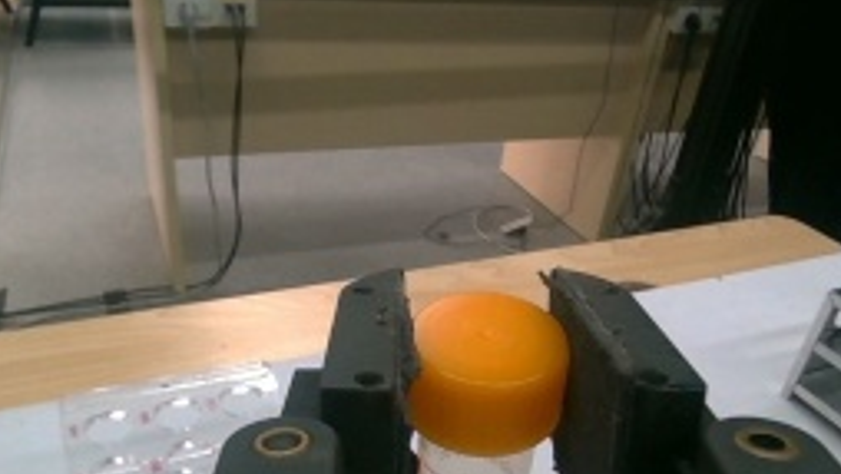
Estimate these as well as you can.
<question>How broad is the orange cap?</question>
<answer>1.9 cm.</answer>
<question>How far back from the lens is the orange cap?
[A] 9.8 cm [B] 5.8 cm</question>
<answer>A</answer>
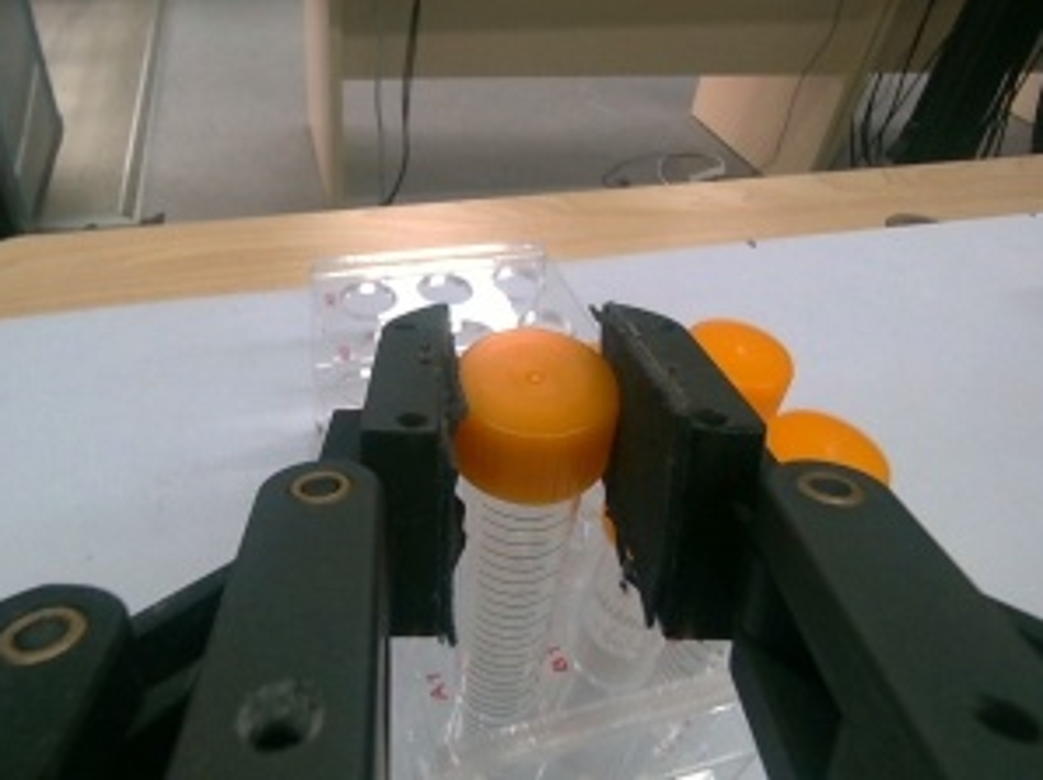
<question>How far back from the lens is the orange cap at [533, 442]?
[A] 9.6 cm [B] 18.5 cm [C] 35.6 cm [D] 68.6 cm</question>
<answer>A</answer>
